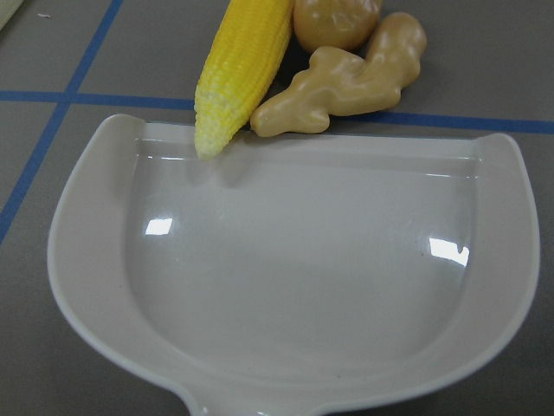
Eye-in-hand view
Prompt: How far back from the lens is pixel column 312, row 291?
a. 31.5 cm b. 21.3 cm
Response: b. 21.3 cm

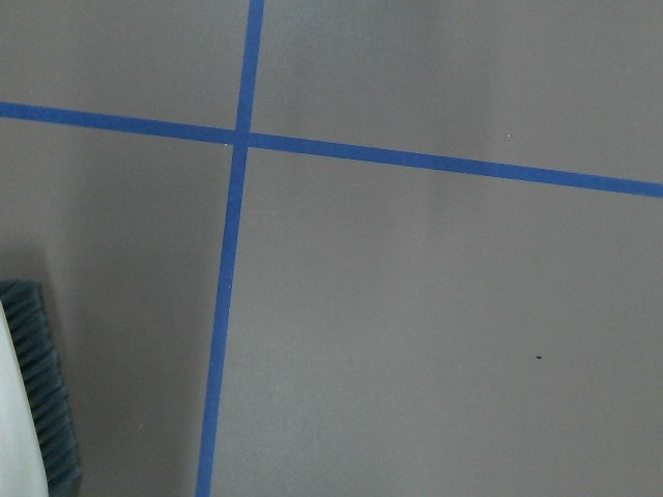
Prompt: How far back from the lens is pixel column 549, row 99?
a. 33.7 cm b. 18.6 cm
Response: a. 33.7 cm

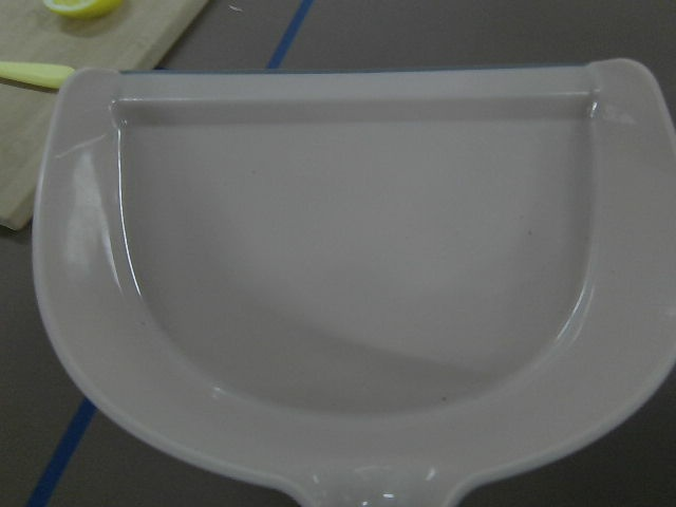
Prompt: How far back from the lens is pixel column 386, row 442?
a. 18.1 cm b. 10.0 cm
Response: a. 18.1 cm

